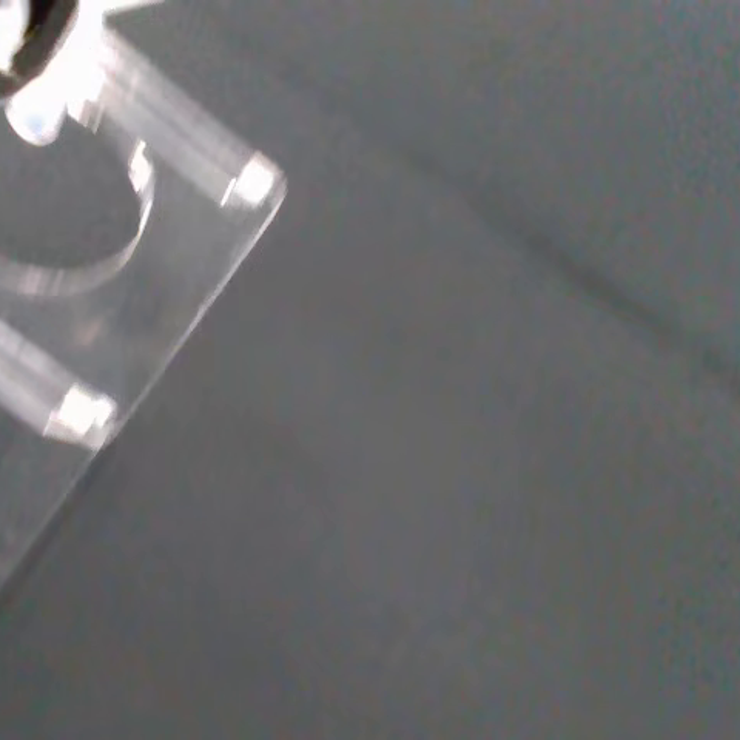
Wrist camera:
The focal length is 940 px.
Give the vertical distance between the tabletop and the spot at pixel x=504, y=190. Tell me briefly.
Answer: It's 0.0 in up.
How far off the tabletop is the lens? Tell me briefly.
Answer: The camera is at 14.4 in.
